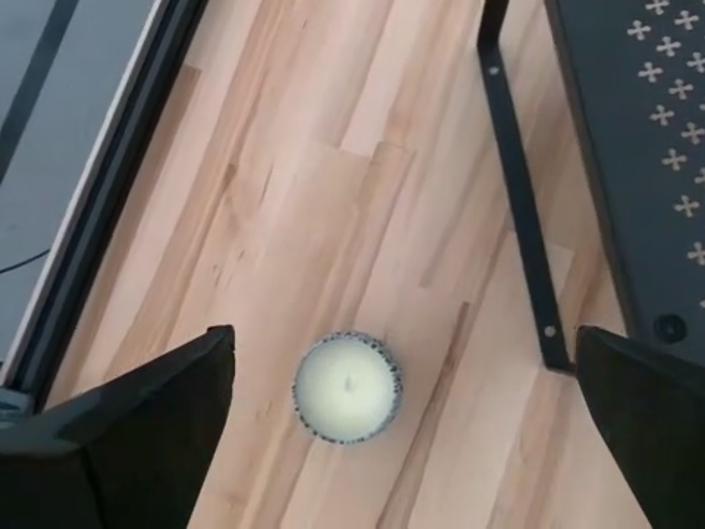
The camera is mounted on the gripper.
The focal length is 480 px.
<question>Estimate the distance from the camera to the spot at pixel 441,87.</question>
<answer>The camera sees the spot at pixel 441,87 at a depth of 12.3in.</answer>
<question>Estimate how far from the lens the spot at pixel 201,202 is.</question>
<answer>The spot at pixel 201,202 sits 12.8in from the camera.</answer>
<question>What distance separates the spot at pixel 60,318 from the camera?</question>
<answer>Seen from the camera, the spot at pixel 60,318 lies at a depth of 12.5in.</answer>
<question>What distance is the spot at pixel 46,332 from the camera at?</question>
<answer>The depth of the spot at pixel 46,332 is 12.4in.</answer>
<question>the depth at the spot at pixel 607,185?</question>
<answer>The range from the camera to the spot at pixel 607,185 is 6.1in.</answer>
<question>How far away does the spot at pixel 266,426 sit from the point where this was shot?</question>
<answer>The distance between the lens and the spot at pixel 266,426 is 11.7in.</answer>
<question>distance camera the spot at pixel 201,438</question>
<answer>From the viewpoint of this photo, the spot at pixel 201,438 is 3.5in away.</answer>
